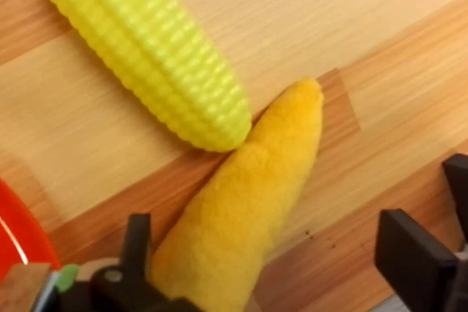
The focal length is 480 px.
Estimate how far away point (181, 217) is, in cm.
17.9
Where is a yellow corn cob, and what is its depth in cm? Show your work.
Location: (128, 16)
Opposite edges: (111, 70), (183, 7)
Size in the image = sqrt((183 - 111)^2 + (70 - 7)^2) = 96 px
Physical size: about 3.0 cm
Distance from the camera = focal length * physical size / size in the image = 480 * 3.0 / 96 = 15.0 cm
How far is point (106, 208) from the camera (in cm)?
18.3
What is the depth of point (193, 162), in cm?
18.6
